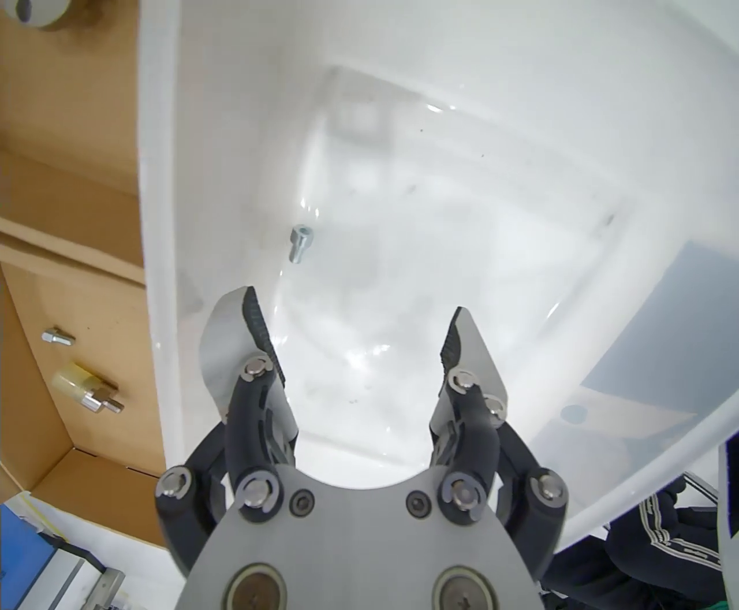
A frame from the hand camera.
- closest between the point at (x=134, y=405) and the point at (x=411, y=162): the point at (x=411, y=162)
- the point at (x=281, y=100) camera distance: 13 centimetres
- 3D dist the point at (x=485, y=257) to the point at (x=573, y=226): 5 centimetres
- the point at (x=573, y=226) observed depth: 15 centimetres
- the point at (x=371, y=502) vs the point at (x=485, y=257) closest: the point at (x=371, y=502)
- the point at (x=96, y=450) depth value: 30 centimetres
